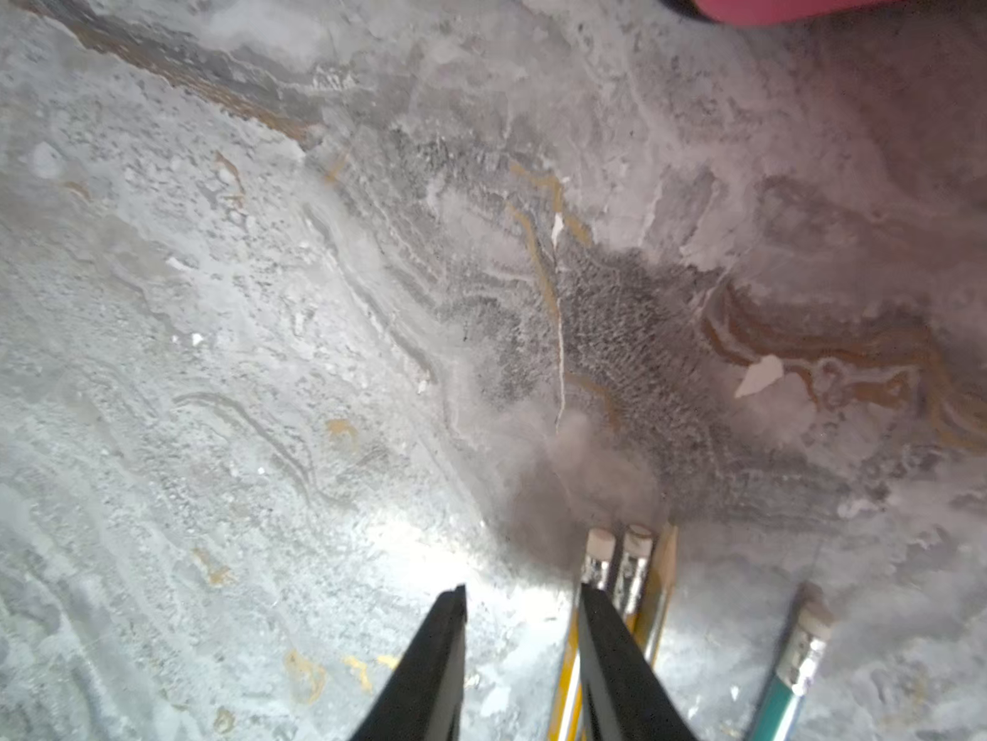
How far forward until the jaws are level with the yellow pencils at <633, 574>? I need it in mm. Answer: Estimated 17 mm.
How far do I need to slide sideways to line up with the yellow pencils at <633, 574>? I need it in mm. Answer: 28 mm to the right.
